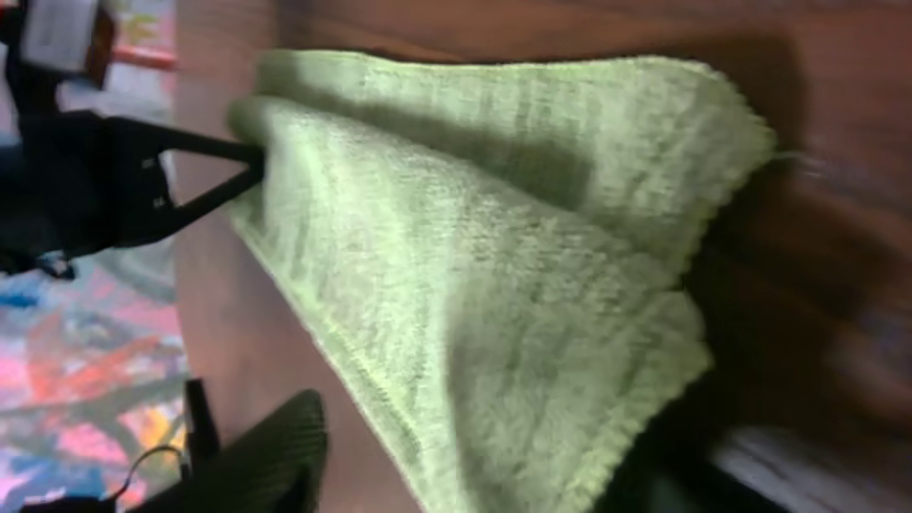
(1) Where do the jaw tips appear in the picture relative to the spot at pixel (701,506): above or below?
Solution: Above
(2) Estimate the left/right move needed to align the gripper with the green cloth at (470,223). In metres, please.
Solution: Right by 0.004m
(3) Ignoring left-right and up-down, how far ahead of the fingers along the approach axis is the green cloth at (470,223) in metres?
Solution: 0.015m
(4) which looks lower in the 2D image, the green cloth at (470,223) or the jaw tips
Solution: The jaw tips
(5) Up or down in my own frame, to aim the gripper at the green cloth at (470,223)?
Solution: Up
